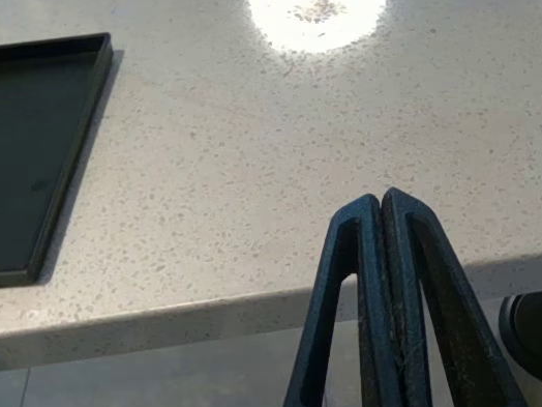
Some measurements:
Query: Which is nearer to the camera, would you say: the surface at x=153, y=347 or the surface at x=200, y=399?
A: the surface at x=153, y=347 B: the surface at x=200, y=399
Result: A
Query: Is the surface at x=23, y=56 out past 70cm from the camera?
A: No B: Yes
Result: A
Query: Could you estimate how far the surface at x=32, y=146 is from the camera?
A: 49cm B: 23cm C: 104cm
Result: A
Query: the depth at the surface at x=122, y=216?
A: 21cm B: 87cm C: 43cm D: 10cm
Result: C
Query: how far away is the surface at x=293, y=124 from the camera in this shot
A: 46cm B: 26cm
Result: A
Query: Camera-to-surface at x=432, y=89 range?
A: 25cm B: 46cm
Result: B
